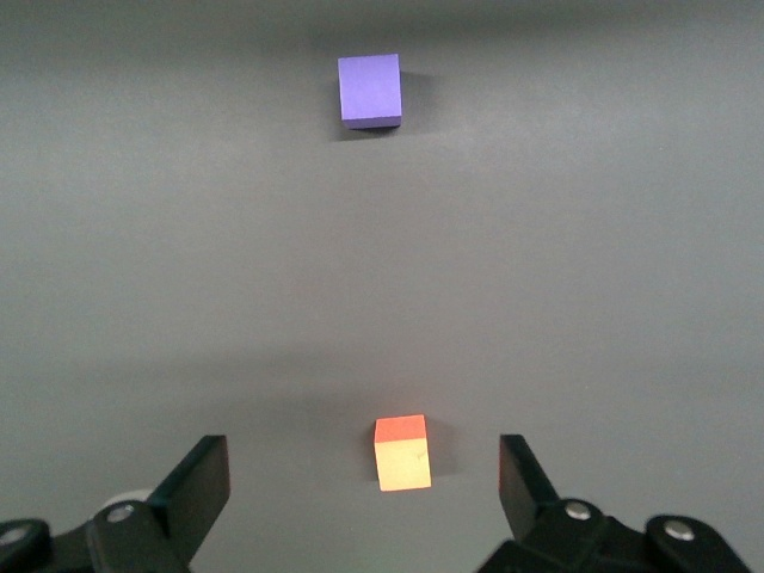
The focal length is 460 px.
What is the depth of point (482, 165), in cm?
53.2
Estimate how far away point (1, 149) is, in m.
0.543
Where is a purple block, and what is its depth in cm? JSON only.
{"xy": [368, 90], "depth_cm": 46.7}
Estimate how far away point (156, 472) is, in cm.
60.9
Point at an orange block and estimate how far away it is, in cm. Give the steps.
Pixel: (402, 453)
Edges: (398, 417), (405, 490)
Size in pixels = sqrt((405 - 398)^2 + (490 - 417)^2) = 73 px
Physical size ≈ 8.4 cm
Distance = focal length * physical size / size in pixels = 460 * 8.4 / 73 = 52.9 cm
